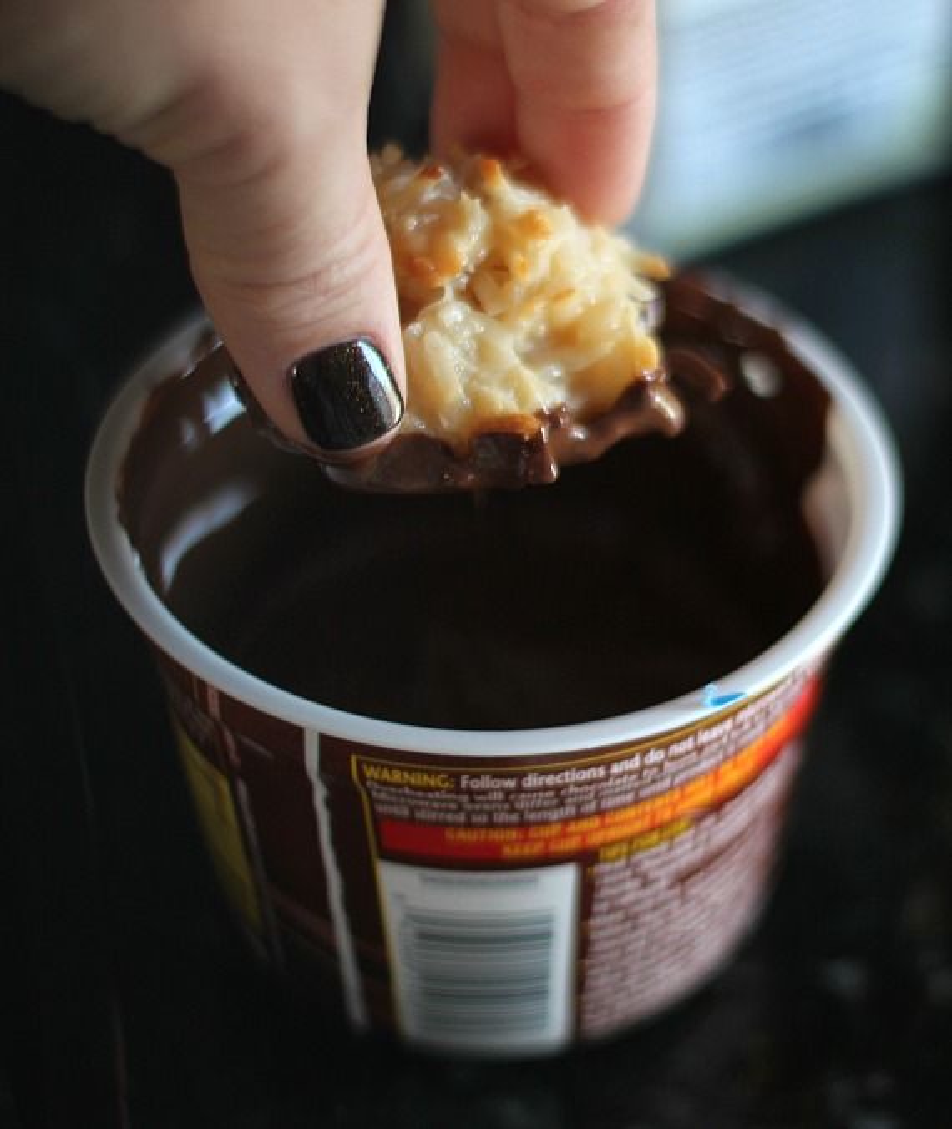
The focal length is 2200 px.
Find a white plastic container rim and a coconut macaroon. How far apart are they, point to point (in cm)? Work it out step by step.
White plastic container rim: pixel (680, 712), depth ≈ 23.9 cm
Coconut macaroon: pixel (511, 299), depth ≈ 24.6 cm
Offset across the image ≈ 4.9 cm
Depth offset = 24.6 - 23.9 = 0.7 cm
Distance = √(offset across the image² + depth offset²) = √(4.9² + 0.7²) = 4.9 cm
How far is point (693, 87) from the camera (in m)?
0.36
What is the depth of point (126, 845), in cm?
29.6
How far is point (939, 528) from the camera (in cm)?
34.1
